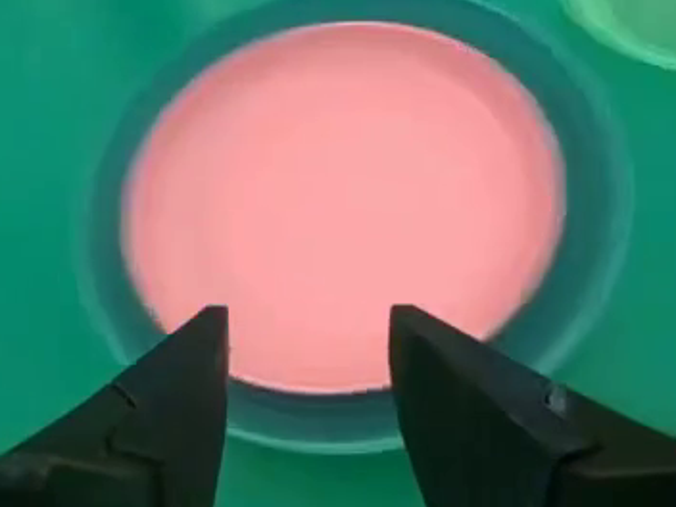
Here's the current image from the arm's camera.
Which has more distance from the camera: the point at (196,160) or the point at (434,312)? point at (196,160)
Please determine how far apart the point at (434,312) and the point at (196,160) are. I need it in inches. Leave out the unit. 5.7
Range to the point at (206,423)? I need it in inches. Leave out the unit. 3.2
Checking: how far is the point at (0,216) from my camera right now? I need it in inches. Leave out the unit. 14.3
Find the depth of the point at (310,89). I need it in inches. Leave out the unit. 13.0
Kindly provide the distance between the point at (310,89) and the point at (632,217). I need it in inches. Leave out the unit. 6.6
